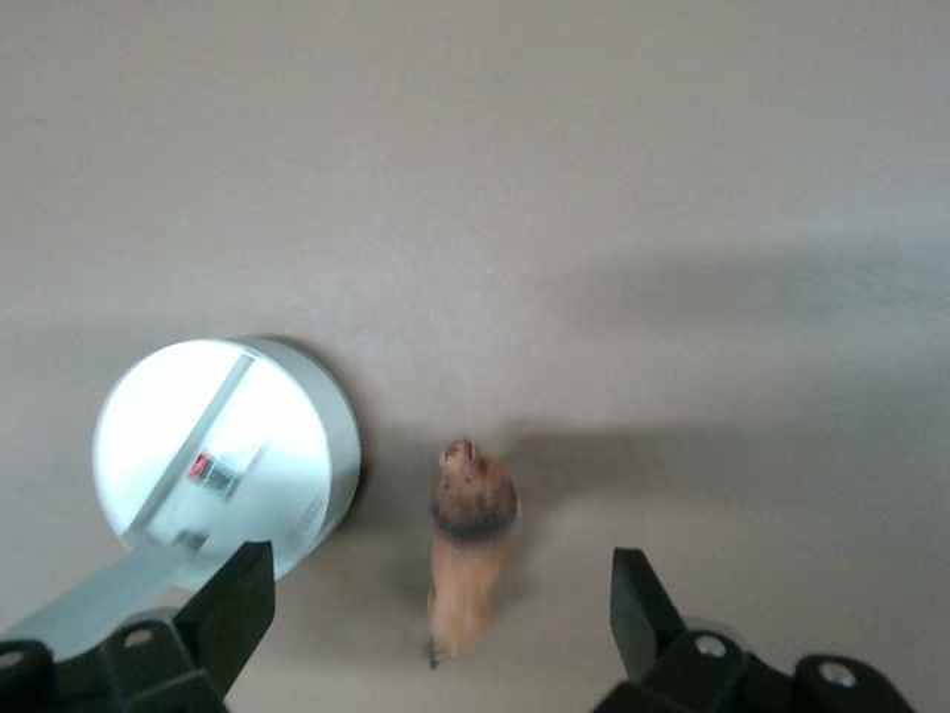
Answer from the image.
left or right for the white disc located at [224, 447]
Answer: left
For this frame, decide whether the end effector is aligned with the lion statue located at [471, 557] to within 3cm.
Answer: yes
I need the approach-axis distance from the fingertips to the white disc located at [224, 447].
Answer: 10.6cm
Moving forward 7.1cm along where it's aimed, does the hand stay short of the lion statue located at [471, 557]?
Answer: no
